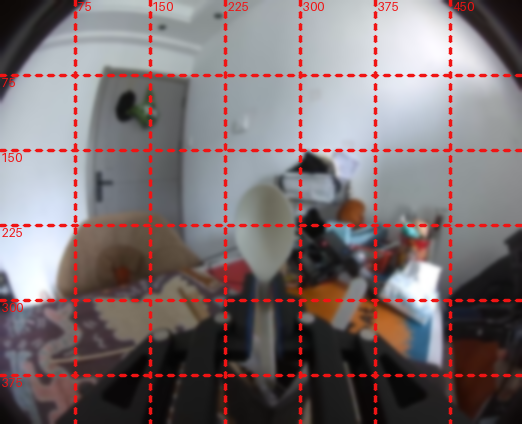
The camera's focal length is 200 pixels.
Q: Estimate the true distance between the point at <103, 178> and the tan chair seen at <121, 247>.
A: Roughly 40.4 in
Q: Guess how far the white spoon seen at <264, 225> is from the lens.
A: Roughly 4.5 in
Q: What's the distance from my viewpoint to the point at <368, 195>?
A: Roughly 25.5 in
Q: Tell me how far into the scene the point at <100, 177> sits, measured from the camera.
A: Roughly 44.3 in
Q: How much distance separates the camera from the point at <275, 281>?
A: Roughly 4.3 in
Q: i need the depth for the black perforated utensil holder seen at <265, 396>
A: Roughly 4.1 in
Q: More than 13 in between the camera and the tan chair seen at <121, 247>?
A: Yes
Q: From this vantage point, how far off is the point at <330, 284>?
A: Roughly 19.7 in
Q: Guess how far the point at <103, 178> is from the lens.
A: Roughly 45.2 in
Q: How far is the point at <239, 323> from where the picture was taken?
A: Roughly 3.1 in
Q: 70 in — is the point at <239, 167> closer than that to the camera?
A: Yes
